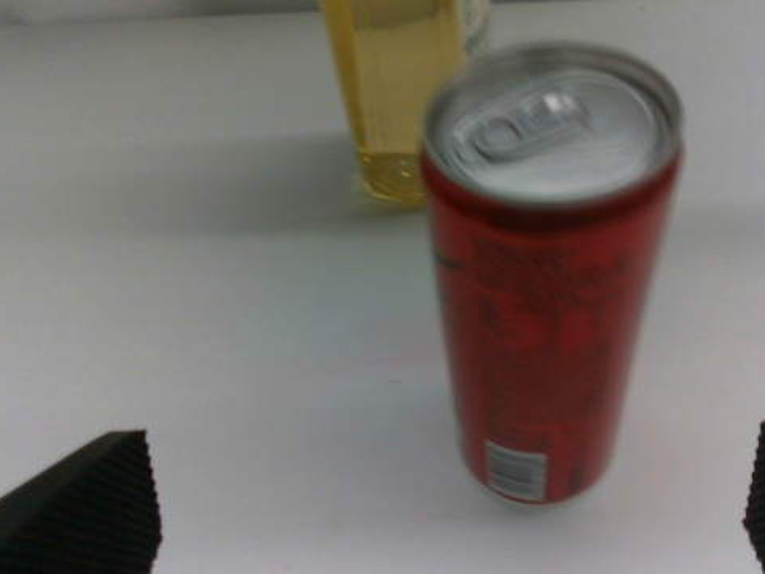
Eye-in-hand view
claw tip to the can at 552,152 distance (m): 0.07
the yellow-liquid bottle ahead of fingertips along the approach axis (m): 0.19
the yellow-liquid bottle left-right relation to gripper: left
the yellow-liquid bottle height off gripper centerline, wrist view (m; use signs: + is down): -0.07
